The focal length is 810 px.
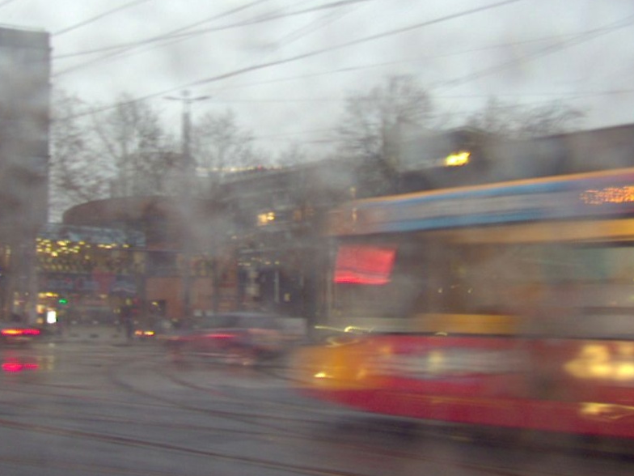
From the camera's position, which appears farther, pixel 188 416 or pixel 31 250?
pixel 31 250

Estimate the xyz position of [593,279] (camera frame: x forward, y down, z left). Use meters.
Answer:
(9.19, 0.44, -2.80)

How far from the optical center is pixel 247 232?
75.3 metres

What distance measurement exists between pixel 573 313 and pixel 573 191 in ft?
4.13

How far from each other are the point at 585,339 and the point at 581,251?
914 mm

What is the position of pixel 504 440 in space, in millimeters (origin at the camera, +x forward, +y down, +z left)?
(9545, 2218, -2037)

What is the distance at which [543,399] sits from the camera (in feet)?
30.5

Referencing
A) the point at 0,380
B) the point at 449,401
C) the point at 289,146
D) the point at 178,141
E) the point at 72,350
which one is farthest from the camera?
the point at 289,146

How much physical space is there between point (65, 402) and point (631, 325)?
8634mm

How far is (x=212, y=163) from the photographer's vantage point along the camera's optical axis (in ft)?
239

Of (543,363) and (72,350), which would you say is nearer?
(543,363)

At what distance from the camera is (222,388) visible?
16.5 meters

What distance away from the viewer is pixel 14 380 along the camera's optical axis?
18222 millimetres

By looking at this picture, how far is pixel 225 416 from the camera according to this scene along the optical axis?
11.8m

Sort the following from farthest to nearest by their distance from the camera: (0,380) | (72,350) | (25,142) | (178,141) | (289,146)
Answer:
(289,146) > (178,141) > (25,142) > (72,350) > (0,380)

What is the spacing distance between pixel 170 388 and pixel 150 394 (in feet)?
4.26

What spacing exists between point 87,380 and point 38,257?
41.7 m

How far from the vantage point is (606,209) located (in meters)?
9.18

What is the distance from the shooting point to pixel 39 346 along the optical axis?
3764cm

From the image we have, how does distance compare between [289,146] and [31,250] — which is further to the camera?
[289,146]

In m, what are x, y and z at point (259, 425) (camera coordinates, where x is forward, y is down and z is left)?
(10.94, 2.48, 0.79)

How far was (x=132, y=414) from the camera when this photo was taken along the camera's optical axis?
460 inches

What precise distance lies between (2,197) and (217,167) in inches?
965
